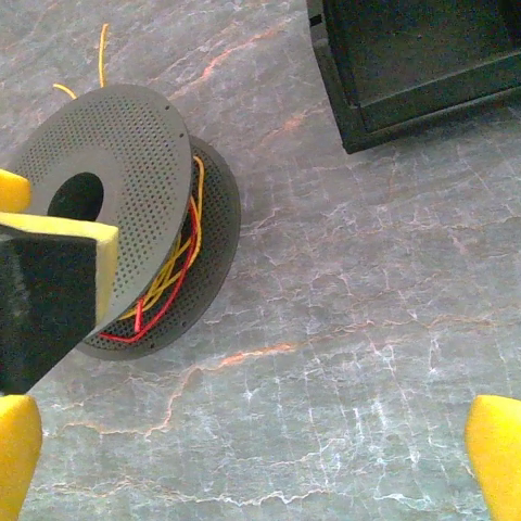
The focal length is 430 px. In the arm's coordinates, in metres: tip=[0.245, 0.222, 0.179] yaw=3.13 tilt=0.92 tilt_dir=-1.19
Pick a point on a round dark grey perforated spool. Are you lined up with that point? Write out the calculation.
Round dark grey perforated spool: pixel (207, 274)
Where the gripper would land if lowered vertically: (389, 420)
Gap right in the image ≈ -0.115 m
Gap up in the image ≈ 0.101 m
Image right, in the arm's axes = (cos(yaw), sin(yaw)) = (cos(3.13), sin(3.13)) = (-1.000, 0.012)
Image up, in the arm's axes = (-sin(yaw), cos(yaw)) = (-0.012, -1.000)
Move = gap right * image right + gap up * image up = -0.115 * (-1.000, 0.012) + 0.101 * (-0.012, -1.000) = (0.114, -0.102) m
New position = tip + move = (0.245, 0.222) + (0.114, -0.102) = (0.359, 0.120) m
Distance to move = sqrt(0.114^2 + (-0.102)^2) = 0.153 m
Lined up (within 0.02 m)? 0.153 >= 0.02, so no
